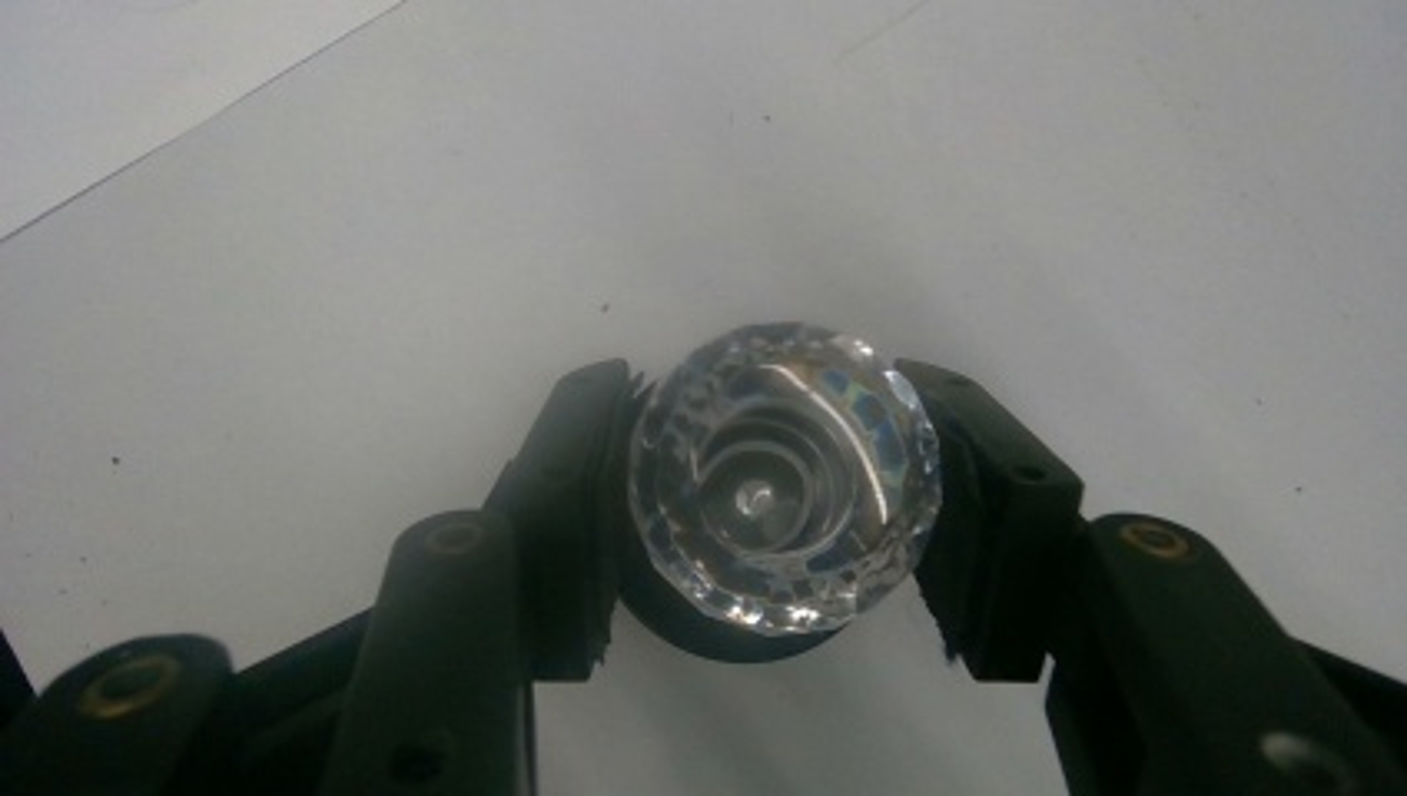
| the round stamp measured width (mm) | 38 |
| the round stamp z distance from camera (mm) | 92 |
